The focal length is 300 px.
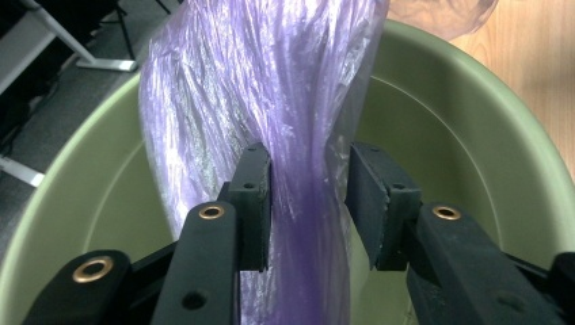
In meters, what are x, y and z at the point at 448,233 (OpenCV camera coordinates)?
(0.033, 0.015, 0.061)

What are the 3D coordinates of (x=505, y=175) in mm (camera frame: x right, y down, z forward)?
(79, 5, 106)

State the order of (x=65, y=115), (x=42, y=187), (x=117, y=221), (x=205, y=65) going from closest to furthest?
(x=205, y=65) → (x=42, y=187) → (x=117, y=221) → (x=65, y=115)

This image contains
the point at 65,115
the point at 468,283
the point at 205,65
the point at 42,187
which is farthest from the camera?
the point at 65,115

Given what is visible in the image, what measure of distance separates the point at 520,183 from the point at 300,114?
0.08m

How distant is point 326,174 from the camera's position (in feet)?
0.32

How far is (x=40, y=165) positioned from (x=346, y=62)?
73.68 inches

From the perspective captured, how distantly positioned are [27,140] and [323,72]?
6.842 ft

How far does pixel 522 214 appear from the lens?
0.10 metres

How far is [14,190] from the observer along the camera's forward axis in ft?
4.71

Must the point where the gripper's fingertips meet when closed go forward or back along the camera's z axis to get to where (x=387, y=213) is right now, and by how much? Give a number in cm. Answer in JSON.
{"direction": "back", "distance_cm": 3.9}

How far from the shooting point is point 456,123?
0.13 metres

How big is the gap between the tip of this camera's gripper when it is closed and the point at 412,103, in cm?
7.2

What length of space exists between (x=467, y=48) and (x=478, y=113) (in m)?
0.32

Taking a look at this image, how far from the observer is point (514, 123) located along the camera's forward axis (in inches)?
3.90

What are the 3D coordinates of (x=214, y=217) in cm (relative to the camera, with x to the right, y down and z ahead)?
(-1.6, 1.2, 6.7)

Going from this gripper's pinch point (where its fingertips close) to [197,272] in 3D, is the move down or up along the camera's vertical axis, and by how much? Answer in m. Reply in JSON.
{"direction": "down", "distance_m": 0.018}

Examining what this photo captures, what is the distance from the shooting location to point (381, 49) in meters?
0.15

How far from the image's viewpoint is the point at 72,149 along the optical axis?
0.15 metres

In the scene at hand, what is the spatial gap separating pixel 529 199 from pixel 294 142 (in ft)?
0.26

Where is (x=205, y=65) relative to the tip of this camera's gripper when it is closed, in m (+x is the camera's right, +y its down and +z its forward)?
(-0.043, -0.041, 0.006)

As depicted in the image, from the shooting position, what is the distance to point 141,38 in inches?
71.58

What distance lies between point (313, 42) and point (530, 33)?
1.276 ft

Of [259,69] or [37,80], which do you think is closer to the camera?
[259,69]

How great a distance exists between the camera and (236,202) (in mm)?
72

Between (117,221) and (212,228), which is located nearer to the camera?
(212,228)

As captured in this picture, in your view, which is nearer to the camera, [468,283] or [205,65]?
[468,283]
